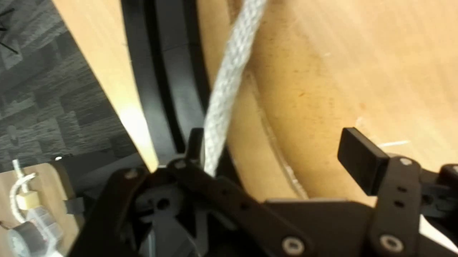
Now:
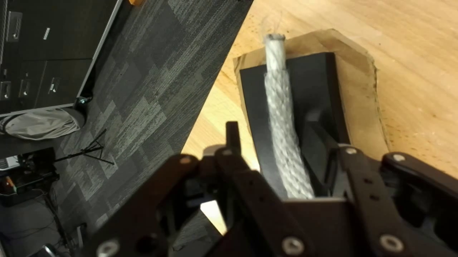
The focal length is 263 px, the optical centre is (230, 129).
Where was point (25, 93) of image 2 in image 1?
out of view
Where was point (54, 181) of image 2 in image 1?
out of view
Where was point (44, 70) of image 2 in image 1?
out of view
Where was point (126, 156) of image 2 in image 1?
[35, 48]
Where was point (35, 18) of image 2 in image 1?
out of view
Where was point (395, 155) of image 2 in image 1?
on the gripper
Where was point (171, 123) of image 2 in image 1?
hidden
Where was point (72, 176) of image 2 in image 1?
out of view
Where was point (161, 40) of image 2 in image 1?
out of view
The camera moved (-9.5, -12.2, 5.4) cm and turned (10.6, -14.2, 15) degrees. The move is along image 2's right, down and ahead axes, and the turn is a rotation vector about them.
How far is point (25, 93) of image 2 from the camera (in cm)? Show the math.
Same point in image 1: out of view, so can't triangulate
Depth by eye ≈ 194.1 cm
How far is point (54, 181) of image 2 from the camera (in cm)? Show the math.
Same point in image 1: out of view, so can't triangulate
Depth by eye ≈ 377.3 cm
